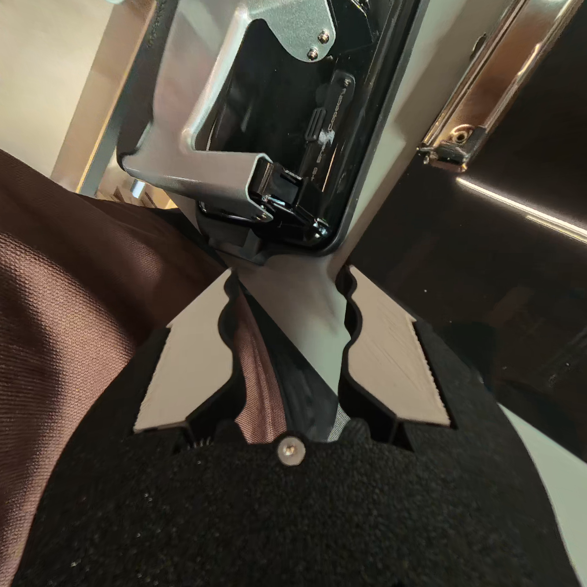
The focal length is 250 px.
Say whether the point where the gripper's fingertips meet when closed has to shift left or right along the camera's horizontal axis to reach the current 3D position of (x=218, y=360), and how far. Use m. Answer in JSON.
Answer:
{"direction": "left", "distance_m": 0.023}

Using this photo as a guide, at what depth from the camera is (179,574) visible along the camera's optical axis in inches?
1.46

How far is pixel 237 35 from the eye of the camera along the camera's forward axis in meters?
0.147

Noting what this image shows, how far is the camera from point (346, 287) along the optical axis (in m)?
0.132

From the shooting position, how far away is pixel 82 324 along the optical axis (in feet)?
0.403

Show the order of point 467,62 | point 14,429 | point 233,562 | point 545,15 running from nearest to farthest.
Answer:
1. point 233,562
2. point 14,429
3. point 545,15
4. point 467,62

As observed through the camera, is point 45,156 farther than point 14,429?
Yes

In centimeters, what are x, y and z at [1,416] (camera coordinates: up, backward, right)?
(-4.6, -9.3, -11.0)

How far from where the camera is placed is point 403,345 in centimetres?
8.3

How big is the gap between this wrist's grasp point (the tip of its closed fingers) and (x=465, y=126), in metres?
0.118

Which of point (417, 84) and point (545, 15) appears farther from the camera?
point (417, 84)

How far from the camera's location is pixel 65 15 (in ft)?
3.921

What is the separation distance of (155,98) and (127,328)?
0.519 feet

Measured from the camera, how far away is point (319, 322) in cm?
16.5

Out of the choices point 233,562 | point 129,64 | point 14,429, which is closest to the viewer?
point 233,562

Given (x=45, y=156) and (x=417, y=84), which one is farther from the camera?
(x=45, y=156)

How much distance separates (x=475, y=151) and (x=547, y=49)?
5.1cm

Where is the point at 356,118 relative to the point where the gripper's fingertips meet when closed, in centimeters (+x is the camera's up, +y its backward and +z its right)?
(9.0, 0.5, 3.8)

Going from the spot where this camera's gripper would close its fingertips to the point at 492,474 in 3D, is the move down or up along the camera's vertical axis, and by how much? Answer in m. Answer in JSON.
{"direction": "down", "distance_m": 0.052}

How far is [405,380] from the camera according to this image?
0.071 m

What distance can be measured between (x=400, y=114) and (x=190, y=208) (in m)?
0.217

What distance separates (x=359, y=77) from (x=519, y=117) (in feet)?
0.287

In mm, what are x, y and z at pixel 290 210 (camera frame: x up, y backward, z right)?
(44, -132, -2)

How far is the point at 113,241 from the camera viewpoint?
165mm

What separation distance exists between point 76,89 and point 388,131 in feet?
6.499

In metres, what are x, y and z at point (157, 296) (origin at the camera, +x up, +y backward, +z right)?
(-0.002, -0.165, -0.091)

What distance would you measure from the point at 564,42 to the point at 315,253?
150 mm
